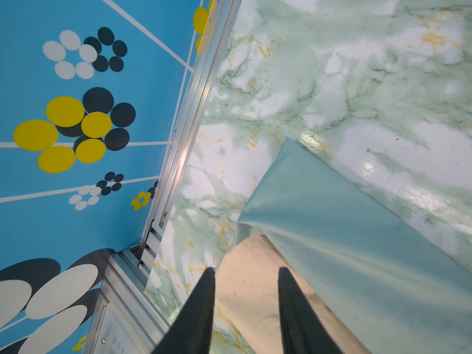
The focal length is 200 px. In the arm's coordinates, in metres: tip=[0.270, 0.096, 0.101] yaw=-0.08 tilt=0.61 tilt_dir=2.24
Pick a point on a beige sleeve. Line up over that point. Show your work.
Beige sleeve: at (249, 293)
Spot straight below the gripper: (273, 238)
Offset right in the picture ≈ -0.024 m
Offset up in the picture ≈ -0.051 m
Picture right, in the arm's axes = (cos(yaw), sin(yaw)) = (cos(-0.08), sin(-0.08)) = (0.997, -0.080)
Picture up, in the arm's axes = (-sin(yaw), cos(yaw)) = (0.080, 0.997)
Move = offset right × picture right + offset up × picture up = -0.024 × (0.997, -0.080) + (-0.051) × (0.080, 0.997) = (-0.028, -0.049) m
New position = tip + move = (0.270, 0.096) + (-0.028, -0.049) = (0.242, 0.047) m
Distance to move = √((-0.028)² + (-0.049)²) = 0.056 m
Already lined up (within 0.02 m)? 0.056 ≥ 0.02, so no
